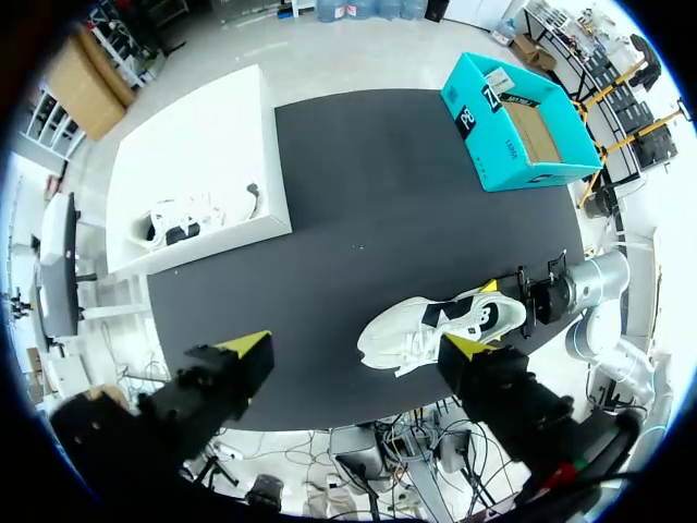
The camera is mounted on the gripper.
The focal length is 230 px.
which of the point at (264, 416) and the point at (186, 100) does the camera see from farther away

the point at (264, 416)

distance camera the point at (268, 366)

approx. 0.098 m

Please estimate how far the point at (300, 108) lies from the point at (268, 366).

approx. 0.514 m

